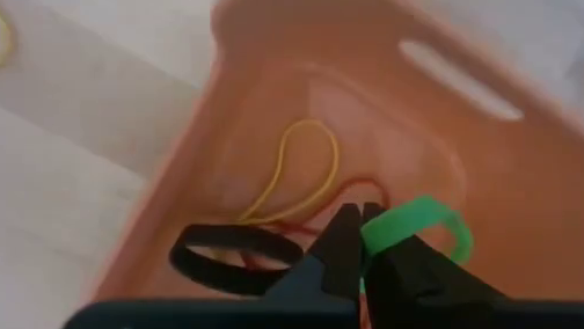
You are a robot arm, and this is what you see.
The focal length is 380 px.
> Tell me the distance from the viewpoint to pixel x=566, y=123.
Its depth is about 10.1cm.
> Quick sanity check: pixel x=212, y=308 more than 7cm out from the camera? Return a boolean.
False
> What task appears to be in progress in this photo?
The gripper appears to be handling stretchy bands at an orange container, with a green one at its jaws.
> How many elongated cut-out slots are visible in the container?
One slot
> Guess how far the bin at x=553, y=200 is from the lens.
Its depth is about 12.8cm.
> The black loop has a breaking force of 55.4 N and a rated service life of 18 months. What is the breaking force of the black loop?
The breaking force of the black loop is 55.4 N.
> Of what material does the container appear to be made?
The container appears to be made of plastic.
